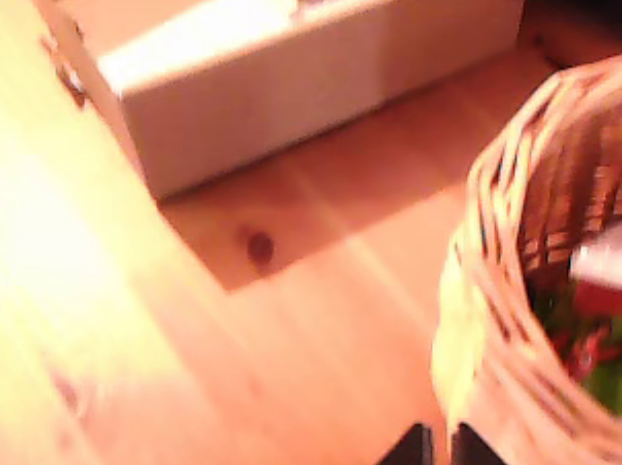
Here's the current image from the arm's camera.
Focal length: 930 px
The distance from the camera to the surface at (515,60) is 473 mm.
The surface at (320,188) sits 435 mm from the camera.
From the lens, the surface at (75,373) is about 389 mm away.
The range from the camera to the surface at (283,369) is 382 mm.
